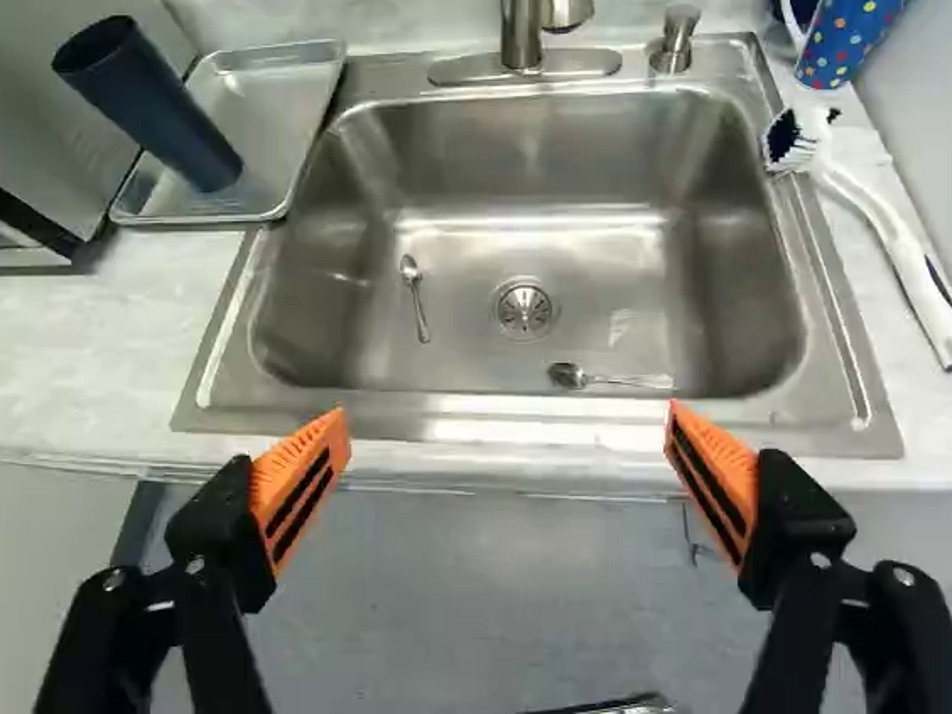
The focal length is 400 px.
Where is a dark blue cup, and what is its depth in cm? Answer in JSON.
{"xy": [107, 63], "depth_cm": 35.3}
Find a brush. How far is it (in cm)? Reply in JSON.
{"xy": [797, 140], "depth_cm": 39.1}
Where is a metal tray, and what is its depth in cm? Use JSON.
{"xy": [264, 97], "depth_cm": 58.5}
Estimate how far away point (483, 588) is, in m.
1.047
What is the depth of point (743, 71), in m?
0.510
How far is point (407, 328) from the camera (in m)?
0.640
